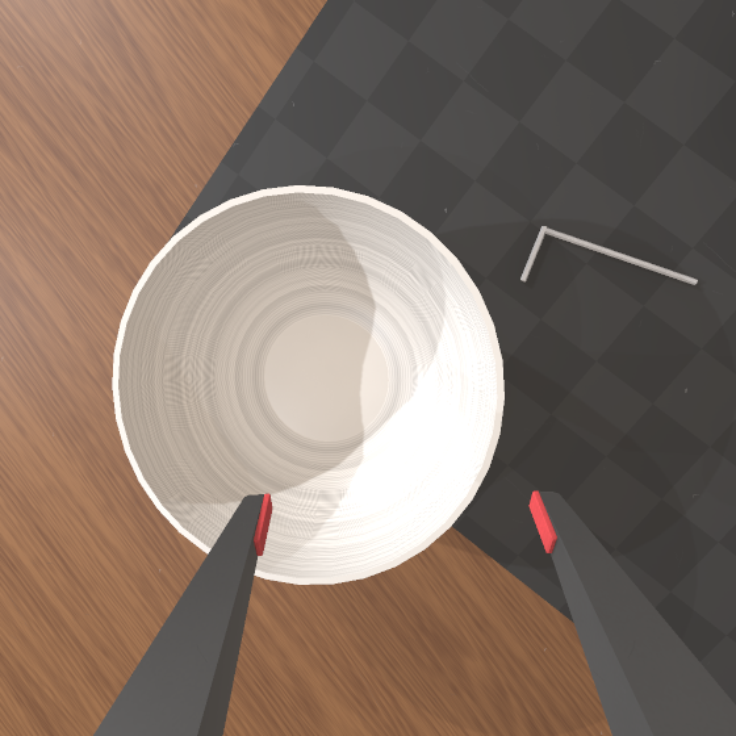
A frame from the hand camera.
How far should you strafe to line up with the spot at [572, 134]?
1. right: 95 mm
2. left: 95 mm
1
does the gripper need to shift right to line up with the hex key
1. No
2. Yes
2
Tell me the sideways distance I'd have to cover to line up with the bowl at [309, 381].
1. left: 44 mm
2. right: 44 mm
1
